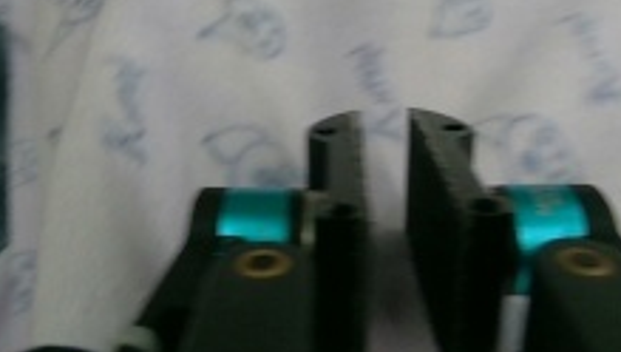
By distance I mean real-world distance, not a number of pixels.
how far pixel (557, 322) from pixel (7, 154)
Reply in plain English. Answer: The estimated distance from pixel (7, 154) to pixel (557, 322) is 253 millimeters.
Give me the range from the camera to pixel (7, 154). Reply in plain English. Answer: Looking through the camera, pixel (7, 154) is about 264 millimeters away.
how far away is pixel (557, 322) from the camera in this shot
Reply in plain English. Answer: The camera is separated from pixel (557, 322) by 66 millimeters.
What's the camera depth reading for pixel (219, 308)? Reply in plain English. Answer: In camera coordinates, pixel (219, 308) has a depth of 65 millimeters.
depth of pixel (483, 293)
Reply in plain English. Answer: Pixel (483, 293) has a depth from the camera of 83 millimeters.
